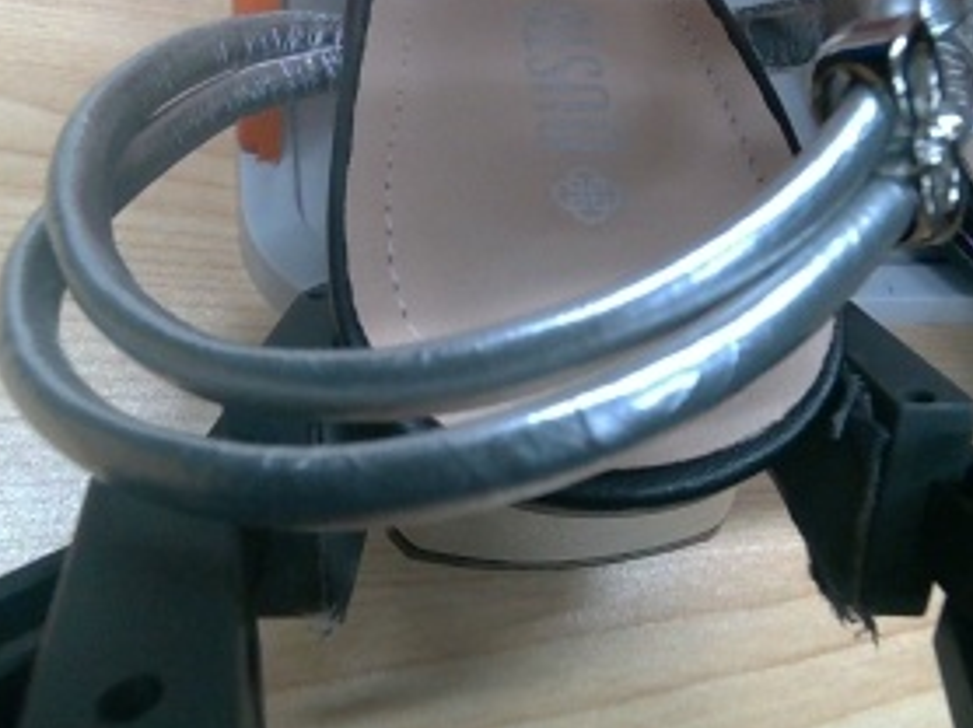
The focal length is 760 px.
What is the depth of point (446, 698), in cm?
11.7
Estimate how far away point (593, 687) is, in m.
0.125
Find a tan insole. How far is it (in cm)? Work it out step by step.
Location: (565, 131)
Edges: (355, 136), (782, 136)
Size in the image = 782 - 355 = 427 px
Physical size ≈ 4.9 cm
Distance from the camera = focal length · physical size / size in the image = 760 · 4.9 / 427 = 8.7 cm
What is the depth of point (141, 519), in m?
0.066
